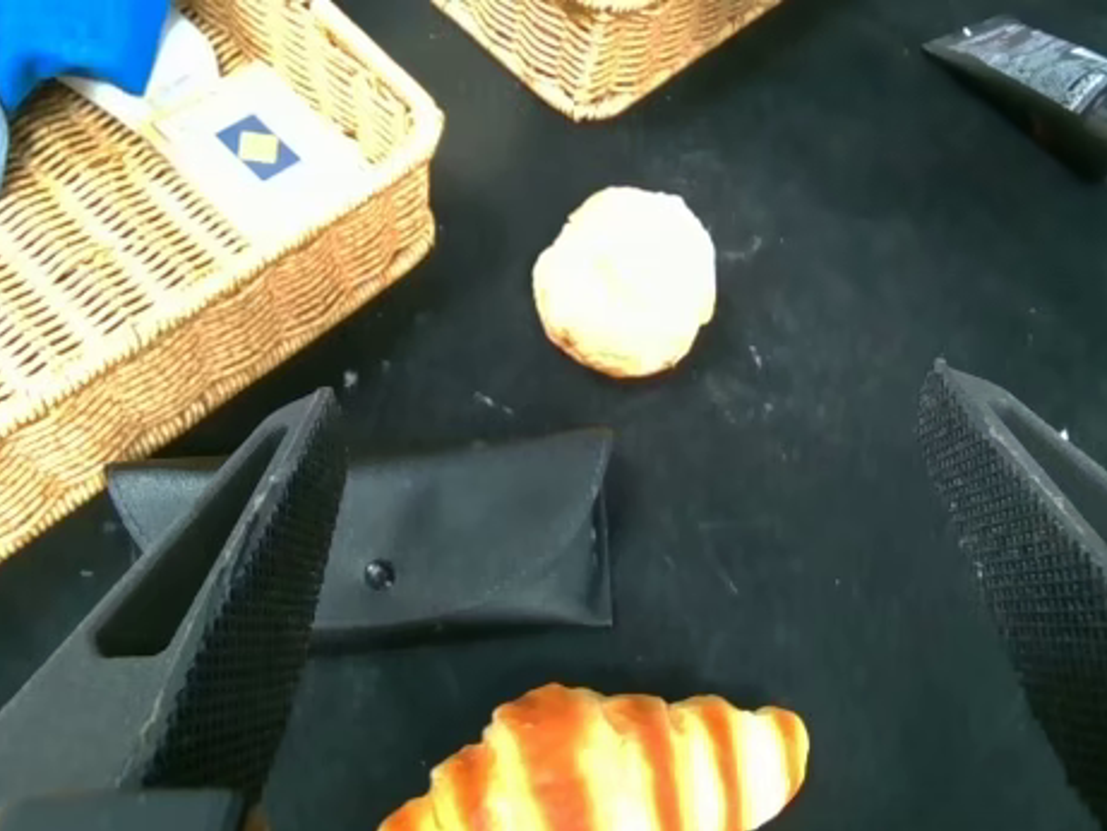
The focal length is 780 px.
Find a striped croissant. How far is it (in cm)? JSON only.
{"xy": [623, 772], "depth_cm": 22.9}
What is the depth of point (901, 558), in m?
0.321
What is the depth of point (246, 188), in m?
0.315
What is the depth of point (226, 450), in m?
0.297
